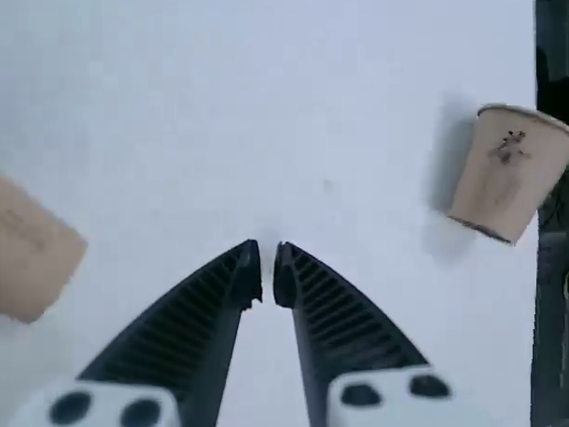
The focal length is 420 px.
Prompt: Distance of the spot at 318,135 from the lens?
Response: 12.0 in

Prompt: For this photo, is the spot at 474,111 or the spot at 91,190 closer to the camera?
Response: The spot at 91,190

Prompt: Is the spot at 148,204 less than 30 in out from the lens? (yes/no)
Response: Yes

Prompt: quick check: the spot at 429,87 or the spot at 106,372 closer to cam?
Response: The spot at 106,372

